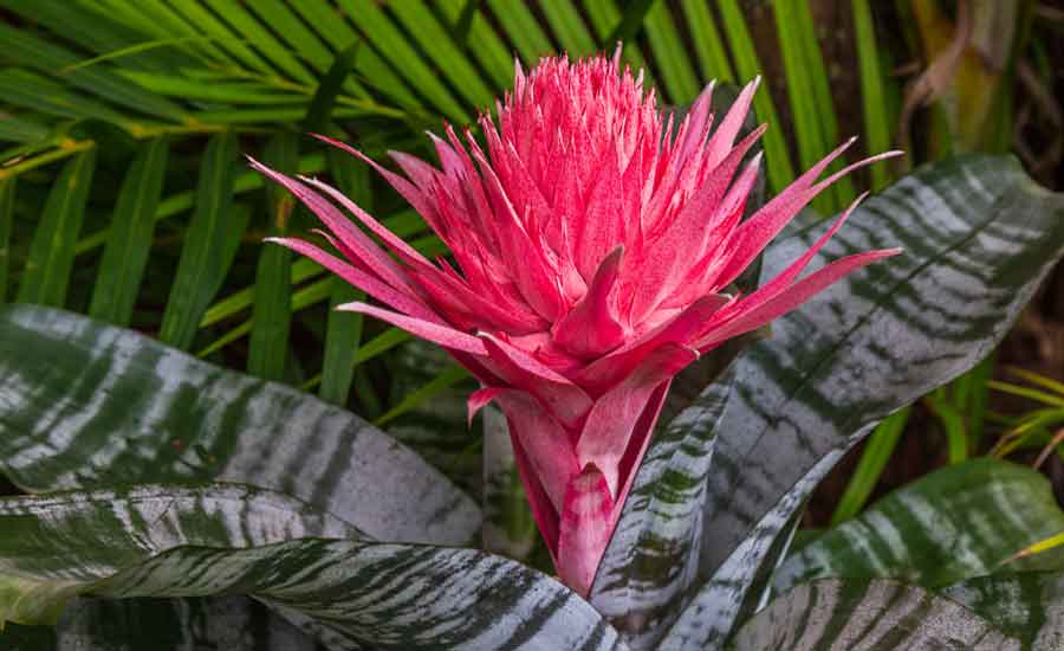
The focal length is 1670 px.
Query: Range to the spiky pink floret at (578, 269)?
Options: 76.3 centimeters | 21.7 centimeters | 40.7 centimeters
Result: 40.7 centimeters
